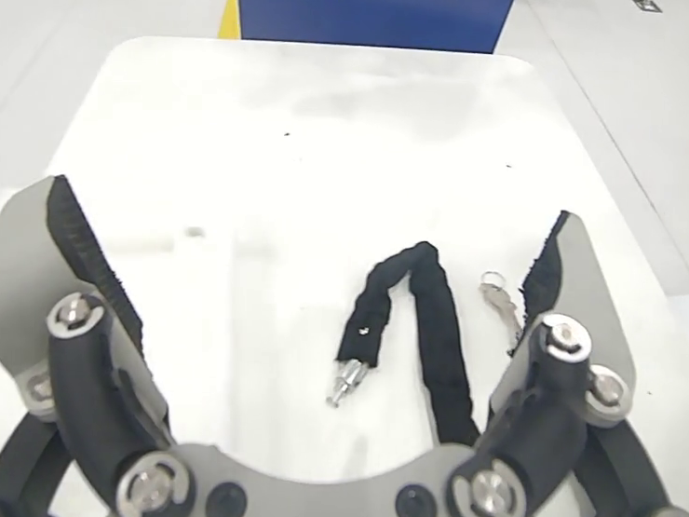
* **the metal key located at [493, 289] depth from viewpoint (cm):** 39.2
